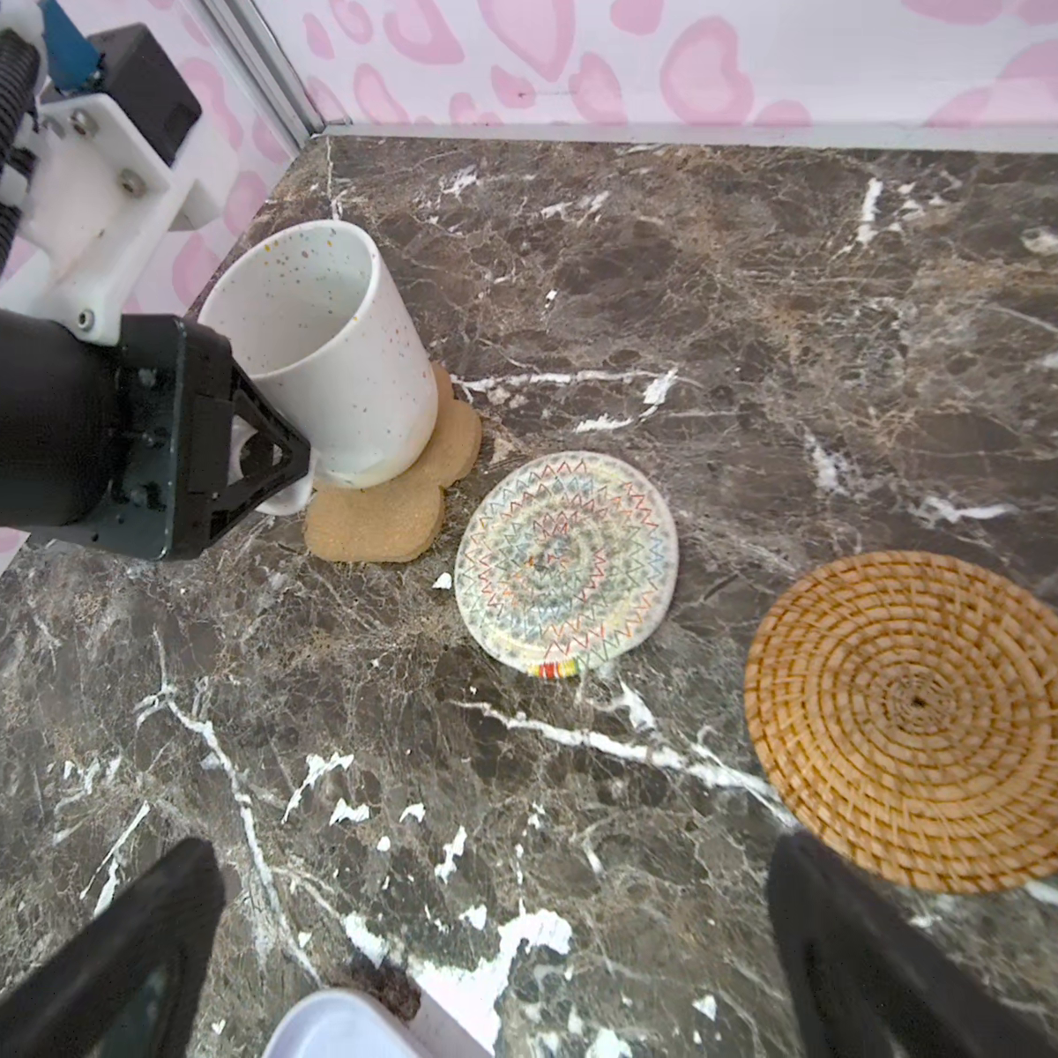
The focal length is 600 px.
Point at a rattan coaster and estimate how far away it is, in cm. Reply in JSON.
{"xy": [932, 715], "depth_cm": 20.2}
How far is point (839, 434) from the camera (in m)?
0.26
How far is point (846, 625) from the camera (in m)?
0.22
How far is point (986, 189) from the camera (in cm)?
27.3
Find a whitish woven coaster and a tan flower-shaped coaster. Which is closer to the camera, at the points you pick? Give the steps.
Whitish woven coaster: pixel (563, 558), depth ≈ 27.7 cm
Tan flower-shaped coaster: pixel (381, 512), depth ≈ 33.0 cm
Depths: 27.7 < 33.0
Closer to the camera: whitish woven coaster
